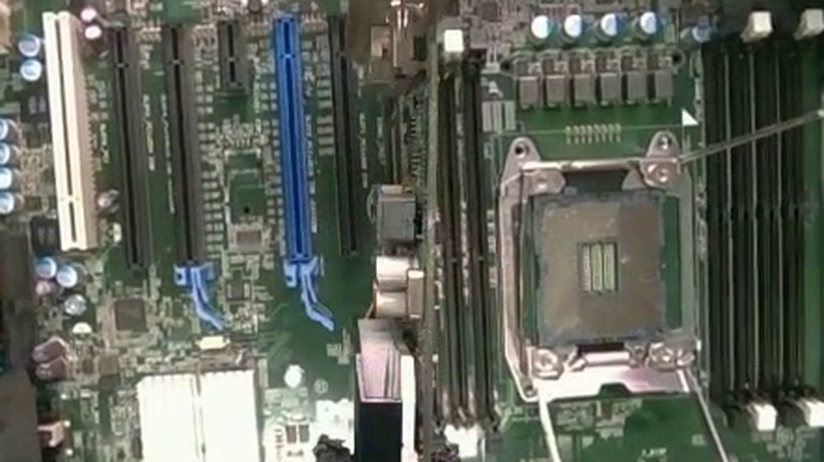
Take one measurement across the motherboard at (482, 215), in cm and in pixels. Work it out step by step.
Actual size ≈ 30.6 cm
Edges: (29, 237), (817, 199)
Size in the image = √((817 − 29)² + (237 − 199)²) = 789 px
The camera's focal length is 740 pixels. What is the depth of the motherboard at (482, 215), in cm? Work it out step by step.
Depth = focal length × actual size ÷ size in the image = 740 × 30.6 ÷ 789 = 28.7 cm
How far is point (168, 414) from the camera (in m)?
0.282
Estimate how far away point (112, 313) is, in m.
0.282
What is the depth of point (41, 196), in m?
0.278
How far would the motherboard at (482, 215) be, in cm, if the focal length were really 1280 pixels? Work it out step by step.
Depth = focal length × actual size ÷ size in the image = 1280 × 30.6 ÷ 789 = 49.6 cm
